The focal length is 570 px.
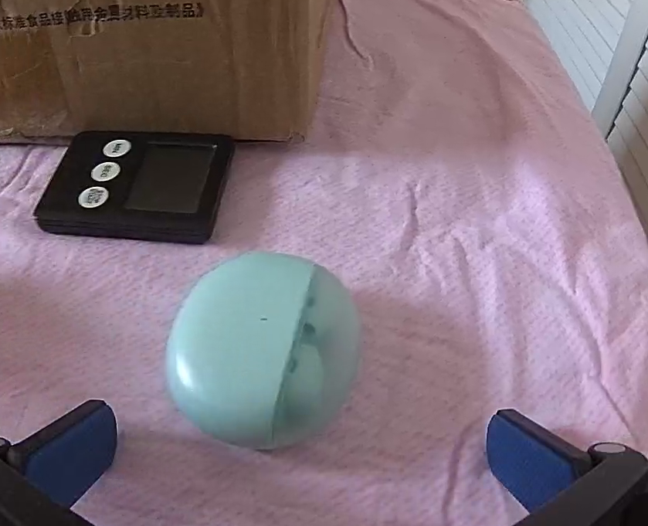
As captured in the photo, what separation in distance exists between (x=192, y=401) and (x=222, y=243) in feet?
0.23

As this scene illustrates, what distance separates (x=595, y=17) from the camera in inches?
26.33

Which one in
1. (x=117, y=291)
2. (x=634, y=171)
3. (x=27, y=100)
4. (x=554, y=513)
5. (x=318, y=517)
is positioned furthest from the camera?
(x=634, y=171)

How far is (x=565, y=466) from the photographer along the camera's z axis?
0.10 m

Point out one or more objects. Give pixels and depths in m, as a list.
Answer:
- pink cloth (477, 210): 0.212 m
- black timer (138, 195): 0.197 m
- teal oval case (262, 351): 0.142 m

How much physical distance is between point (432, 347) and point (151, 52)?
141 millimetres

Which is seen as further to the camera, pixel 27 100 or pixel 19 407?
pixel 27 100

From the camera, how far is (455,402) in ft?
0.52

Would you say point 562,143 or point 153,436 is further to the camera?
point 562,143

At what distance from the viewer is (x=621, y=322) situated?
173 millimetres

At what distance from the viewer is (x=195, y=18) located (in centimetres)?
18.3

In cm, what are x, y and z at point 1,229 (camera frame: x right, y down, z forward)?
(-12.3, -1.4, 19.5)

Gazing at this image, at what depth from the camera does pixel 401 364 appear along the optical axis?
166 millimetres

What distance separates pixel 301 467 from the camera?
14.4cm

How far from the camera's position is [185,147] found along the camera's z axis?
0.21 metres

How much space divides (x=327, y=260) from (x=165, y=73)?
92mm

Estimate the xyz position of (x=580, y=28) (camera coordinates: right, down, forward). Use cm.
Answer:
(37.0, -33.8, 72.3)

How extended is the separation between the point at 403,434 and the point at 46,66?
18.4 centimetres
